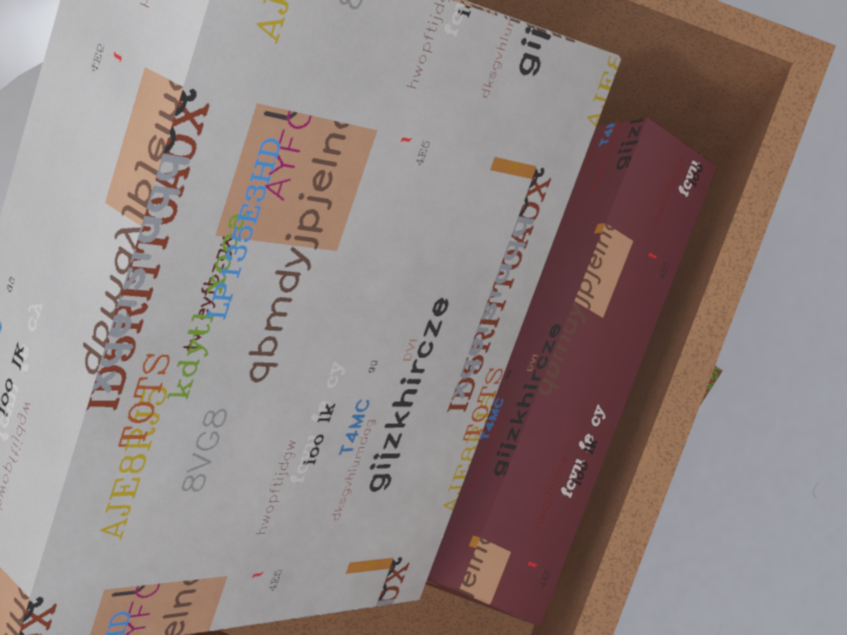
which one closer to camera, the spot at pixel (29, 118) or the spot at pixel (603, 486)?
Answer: The spot at pixel (29, 118) is nearer.
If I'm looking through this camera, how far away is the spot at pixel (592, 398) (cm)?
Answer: Close to 49.8cm.
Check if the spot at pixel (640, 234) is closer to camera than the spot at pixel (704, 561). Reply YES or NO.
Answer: YES.
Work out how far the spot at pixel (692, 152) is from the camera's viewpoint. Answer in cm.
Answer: About 51.9cm.
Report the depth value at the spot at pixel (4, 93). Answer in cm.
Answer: I'd say 53.8cm.
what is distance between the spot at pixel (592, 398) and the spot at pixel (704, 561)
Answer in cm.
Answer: Approximately 17.0cm.
